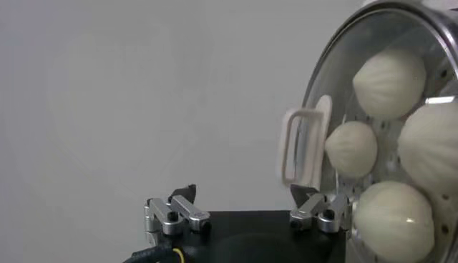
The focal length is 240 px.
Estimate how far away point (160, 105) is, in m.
0.54
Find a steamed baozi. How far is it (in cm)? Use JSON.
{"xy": [388, 81], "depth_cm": 23.7}
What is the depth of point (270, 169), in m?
0.56
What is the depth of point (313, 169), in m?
0.37
